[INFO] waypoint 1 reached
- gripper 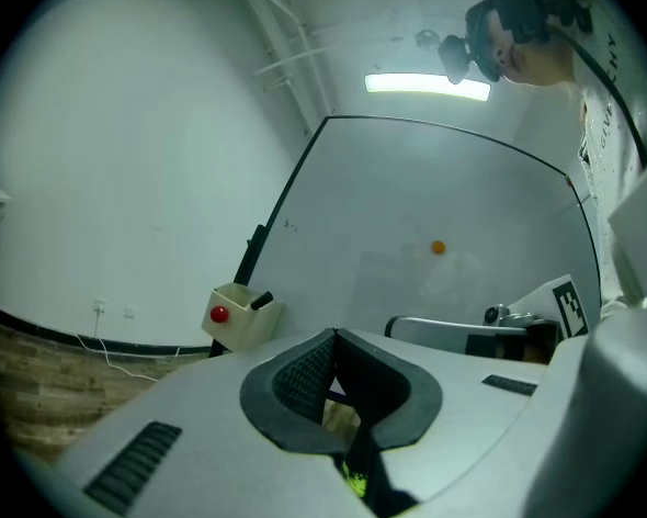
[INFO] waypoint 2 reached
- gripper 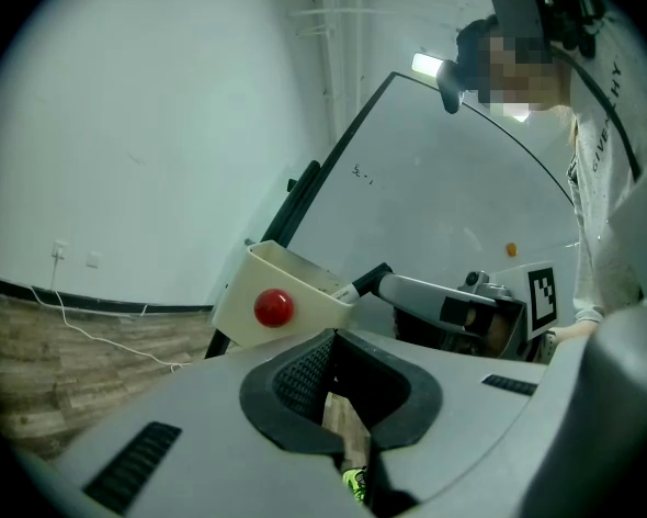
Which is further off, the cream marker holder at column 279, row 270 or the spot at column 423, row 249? spot at column 423, row 249
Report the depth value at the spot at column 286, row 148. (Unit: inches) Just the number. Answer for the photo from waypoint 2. 72
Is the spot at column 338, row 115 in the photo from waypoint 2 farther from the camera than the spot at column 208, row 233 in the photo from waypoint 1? yes
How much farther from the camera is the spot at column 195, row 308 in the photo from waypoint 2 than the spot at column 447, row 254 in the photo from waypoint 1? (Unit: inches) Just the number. 52
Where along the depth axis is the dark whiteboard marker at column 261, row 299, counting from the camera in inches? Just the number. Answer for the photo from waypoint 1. 11
